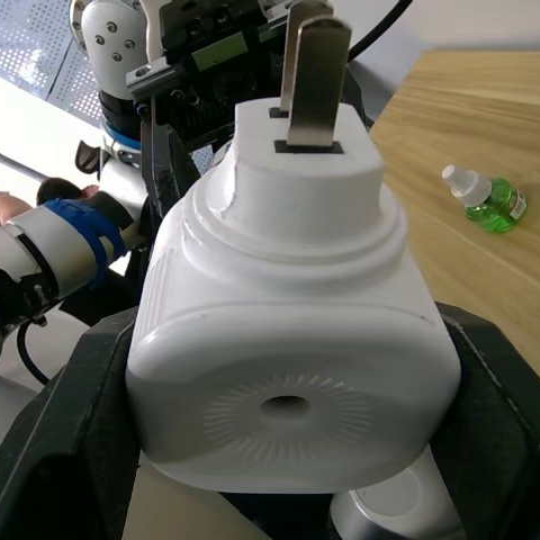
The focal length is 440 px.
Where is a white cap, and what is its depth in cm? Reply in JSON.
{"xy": [470, 186], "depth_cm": 40.0}
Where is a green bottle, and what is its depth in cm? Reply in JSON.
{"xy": [495, 205], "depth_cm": 40.9}
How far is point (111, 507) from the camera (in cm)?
6.8
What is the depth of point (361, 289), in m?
0.07
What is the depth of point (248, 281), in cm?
6.6
